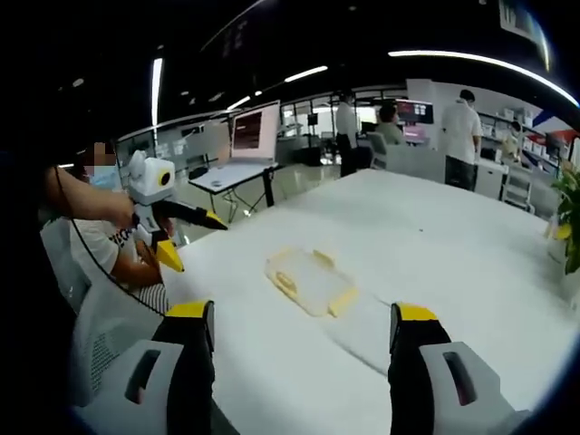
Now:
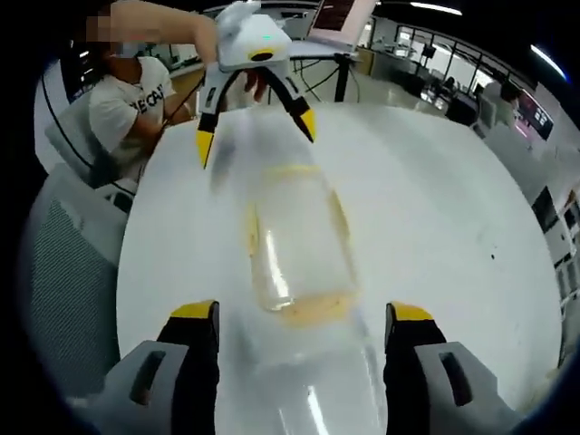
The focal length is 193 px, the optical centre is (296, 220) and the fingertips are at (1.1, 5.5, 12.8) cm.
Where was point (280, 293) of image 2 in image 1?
[317, 304]
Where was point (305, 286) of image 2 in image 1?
[328, 296]
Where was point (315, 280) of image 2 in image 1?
[332, 291]
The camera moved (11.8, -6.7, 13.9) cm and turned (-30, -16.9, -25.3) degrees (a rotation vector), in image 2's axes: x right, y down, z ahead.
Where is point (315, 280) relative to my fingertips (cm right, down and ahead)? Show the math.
Same point in image 1: (332, 291)
Lens distortion: too large to triangulate
Estimated depth: about 19.0 cm
Right of the camera: about 2.0 cm
Down from the camera: about 6.1 cm
From the fingertips = (right, down, depth) - fingertips = (2.0, 6.1, 19.0) - (1.1, 5.5, 12.8) = (0.9, 0.6, 6.2) cm
Between the fingers? no
